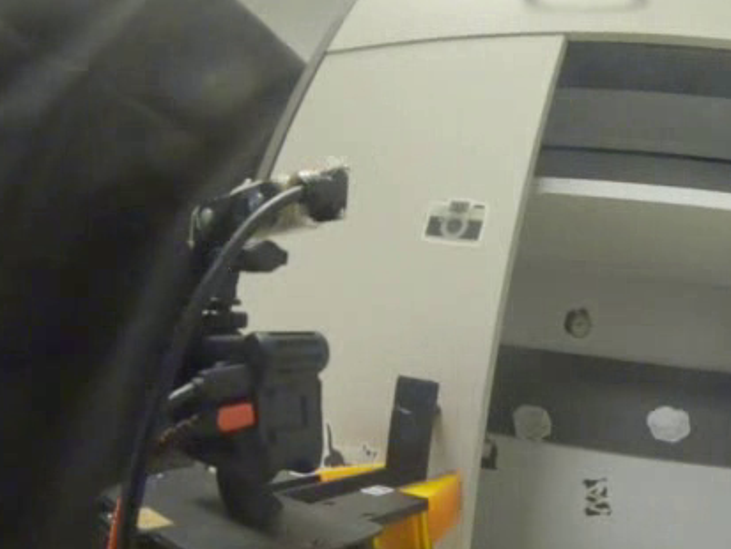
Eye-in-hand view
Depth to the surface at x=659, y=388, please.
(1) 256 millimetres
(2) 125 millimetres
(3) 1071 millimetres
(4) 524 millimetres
(4)

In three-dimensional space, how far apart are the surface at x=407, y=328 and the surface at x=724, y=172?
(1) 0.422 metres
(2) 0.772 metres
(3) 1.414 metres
(1)

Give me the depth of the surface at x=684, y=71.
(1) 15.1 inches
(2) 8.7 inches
(1)

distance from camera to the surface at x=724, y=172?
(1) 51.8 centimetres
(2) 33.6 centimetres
(1)

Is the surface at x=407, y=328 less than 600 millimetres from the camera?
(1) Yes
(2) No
(1)

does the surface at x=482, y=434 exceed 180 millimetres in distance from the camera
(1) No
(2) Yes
(2)

